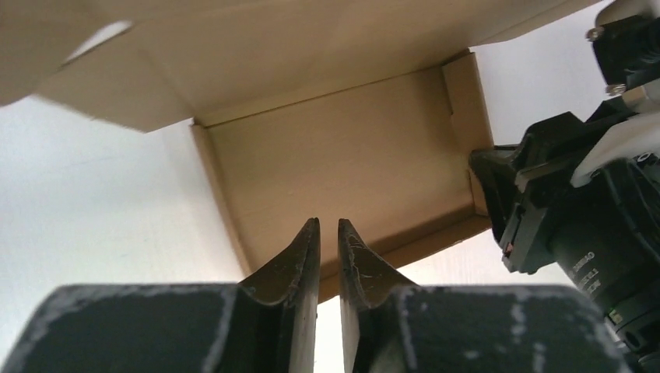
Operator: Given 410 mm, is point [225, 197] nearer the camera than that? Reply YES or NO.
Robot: YES
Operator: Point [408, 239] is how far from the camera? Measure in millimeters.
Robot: It's 270 mm away.
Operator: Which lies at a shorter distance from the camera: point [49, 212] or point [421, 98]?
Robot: Should be point [49, 212].
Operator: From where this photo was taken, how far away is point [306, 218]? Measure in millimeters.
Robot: Looks like 244 mm.
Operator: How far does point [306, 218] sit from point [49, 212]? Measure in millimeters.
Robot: Close to 158 mm.
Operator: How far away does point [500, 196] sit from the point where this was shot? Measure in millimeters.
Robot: About 223 mm.
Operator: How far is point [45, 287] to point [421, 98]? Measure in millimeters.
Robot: The distance is about 285 mm.
